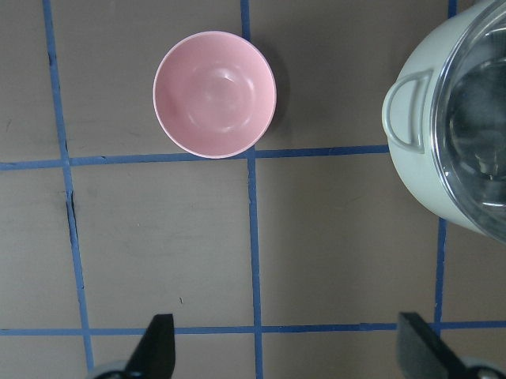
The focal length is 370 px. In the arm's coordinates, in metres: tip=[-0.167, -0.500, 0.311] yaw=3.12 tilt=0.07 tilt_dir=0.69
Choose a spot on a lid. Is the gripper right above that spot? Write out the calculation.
Lid: pixel (468, 118)
Spot straight below the gripper: (277, 199)
Error right in the image ≈ 0.215 m
Error up in the image ≈ 0.099 m
Image right, in the arm's axes = (cos(yaw), sin(yaw)) = (cos(3.12), sin(3.12)) = (-1.000, 0.022)
Image up, in the arm's axes = (-sin(yaw), cos(yaw)) = (-0.022, -1.000)
Move = error right × image right + error up × image up = 0.215 × (-1.000, 0.022) + 0.099 × (-0.022, -1.000) = (-0.217, -0.094) m
Target = tip + move = (-0.167, -0.500) + (-0.217, -0.094) = (-0.384, -0.594) m
Distance to move = √((-0.217)² + (-0.094)²) = 0.236 m
Lined up (within 0.02 m)? 0.236 ≥ 0.02, so no
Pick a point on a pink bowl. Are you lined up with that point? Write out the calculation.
Pink bowl: pixel (215, 86)
Spot straight below the gripper: (277, 199)
Error right in the image ≈ -0.073 m
Error up in the image ≈ 0.140 m
Image right, in the arm's axes = (cos(yaw), sin(yaw)) = (cos(3.12), sin(3.12)) = (-1.000, 0.022)
Image up, in the arm's axes = (-sin(yaw), cos(yaw)) = (-0.022, -1.000)
Move = error right × image right + error up × image up = -0.073 × (-1.000, 0.022) + 0.140 × (-0.022, -1.000) = (0.070, -0.142) m
Target = tip + move = (-0.167, -0.500) + (0.070, -0.142) = (-0.097, -0.642) m
Distance to move = √(0.070² + (-0.142)²) = 0.158 m
Lined up (within 0.02 m)? 0.158 ≥ 0.02, so no
